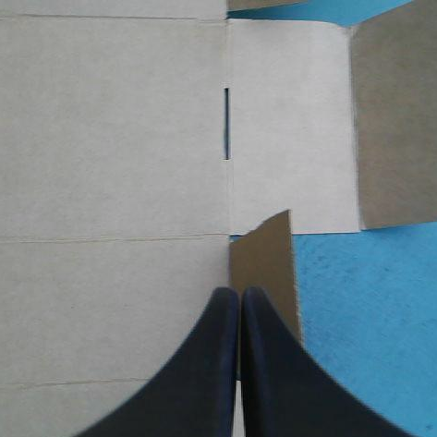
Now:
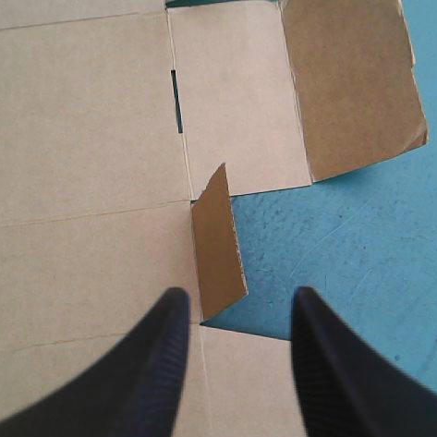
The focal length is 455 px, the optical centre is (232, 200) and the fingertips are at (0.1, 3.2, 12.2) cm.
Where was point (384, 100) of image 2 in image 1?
out of view
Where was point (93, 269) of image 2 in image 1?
[117, 302]
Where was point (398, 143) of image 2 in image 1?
out of view
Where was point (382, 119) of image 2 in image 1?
out of view
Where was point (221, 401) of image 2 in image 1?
out of view
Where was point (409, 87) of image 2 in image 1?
out of view
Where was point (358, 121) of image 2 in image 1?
[423, 173]
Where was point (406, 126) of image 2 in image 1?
out of view
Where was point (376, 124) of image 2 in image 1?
out of view
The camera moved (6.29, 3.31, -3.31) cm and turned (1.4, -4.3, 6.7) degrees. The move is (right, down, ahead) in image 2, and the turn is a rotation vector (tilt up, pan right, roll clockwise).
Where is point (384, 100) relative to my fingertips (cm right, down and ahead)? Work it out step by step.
Match in image 1: out of view, so can't triangulate
Estimated depth ~ 34.1 cm
Right of the camera = (x - centre x) * depth / focal length = (384 - 232) * 34.1 / 455 = 11.4 cm
Down from the camera = (y - centre y) * depth / focal length = (100 - 200) * 34.1 / 455 = -7.5 cm
Offset = (right, down, depth) - fingertips = (11.4, -7.5, 34.1) - (0.1, 3.2, 12.2) = (11.3, -10.7, 21.9) cm
Between the fingers? no
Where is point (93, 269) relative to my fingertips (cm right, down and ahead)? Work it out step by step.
Match in image 1: (117, 302)
Lens distortion: small
Without the rotation = (117, 302) rotated by (-1.4, 4.3, -6.7) degrees = (165, 323)
Disparity in x = 165 - 93 = 72 px
Pixels from centre = 165 - 232 = -67 px
Depth = (focal length * move right - pixels from centre * move ahead) / disparity = (455 * 6.29 - (-67) * (-3.31)) / 72 = (2861.95 - 221.77) / 72 = 2640.18 / 72 = 36.7 cm
Right of the camera = (x - centre x) * depth / focal length = (93 - 232) * 36.7 / 455 = -11.2 cm
Down from the camera = (y - centre y) * depth / focal length = (269 - 200) * 36.7 / 455 = 5.6 cm
Offset = (right, down, depth) - fingertips = (-11.2, 5.6, 36.7) - (0.1, 3.2, 12.2) = (-11.3, 2.4, 24.5) cm
Between the fingers? no
